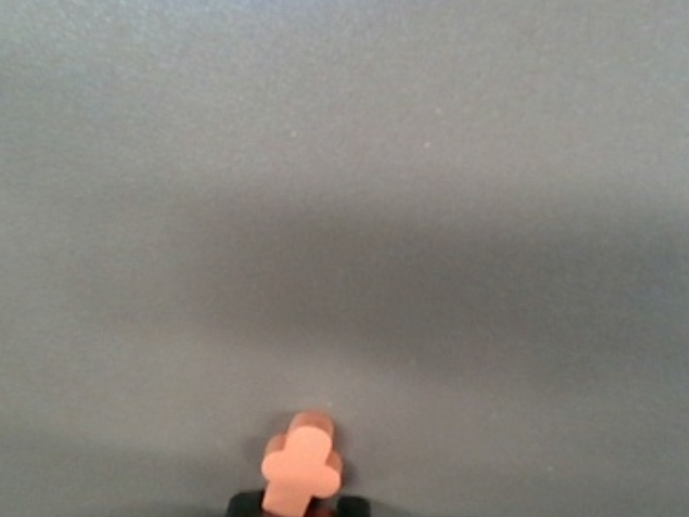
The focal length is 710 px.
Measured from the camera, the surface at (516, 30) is 0.133 meters away.
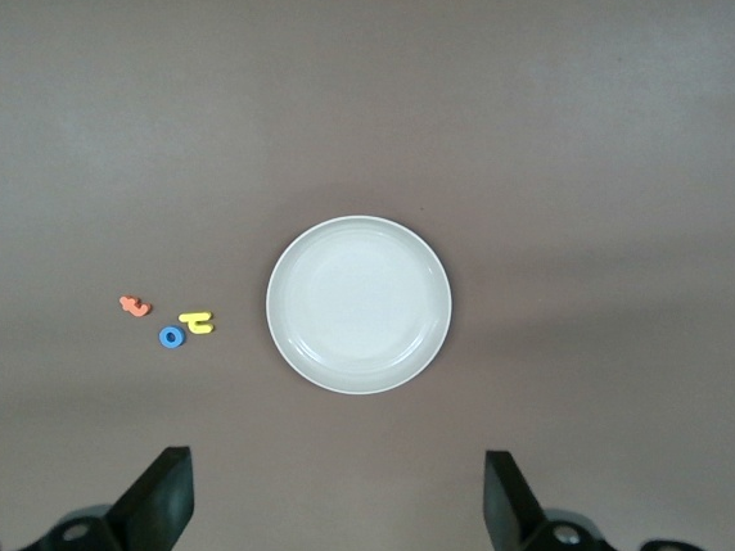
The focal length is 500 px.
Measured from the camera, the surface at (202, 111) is 0.516 meters away.
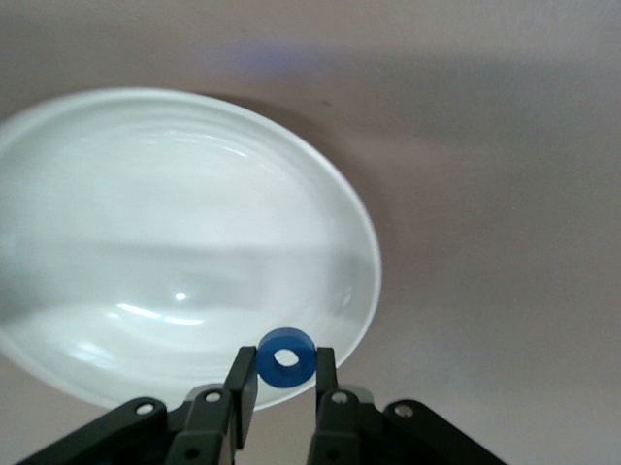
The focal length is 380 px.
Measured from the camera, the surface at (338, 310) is 0.222 meters away.
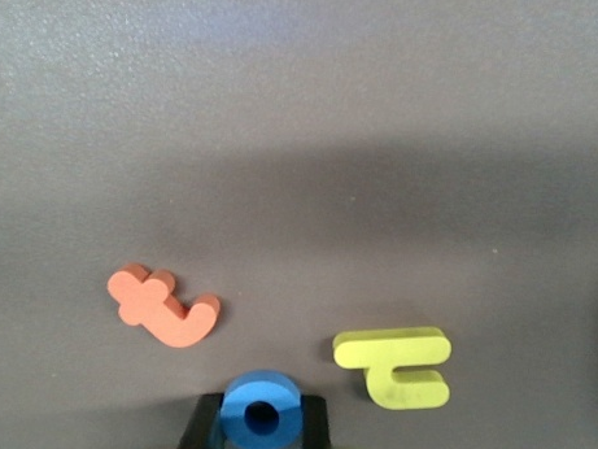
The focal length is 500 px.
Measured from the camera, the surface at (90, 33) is 0.131 meters away.
